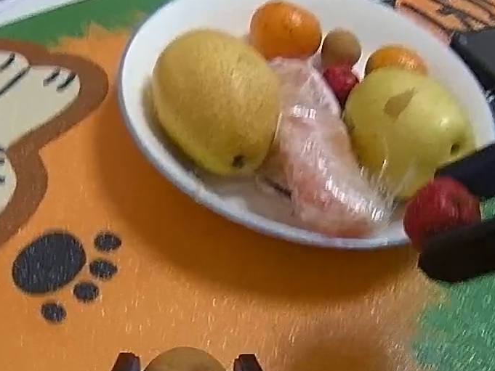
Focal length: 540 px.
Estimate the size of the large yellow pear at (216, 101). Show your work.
Actual size ~ 5.9 cm
Edges: (175, 143), (262, 56)
Size in the image = sqrt((262 - 175)**2 + (143 - 56)**2) = 123 px
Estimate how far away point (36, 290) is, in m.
0.24
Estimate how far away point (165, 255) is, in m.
0.26
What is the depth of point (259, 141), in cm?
23.8
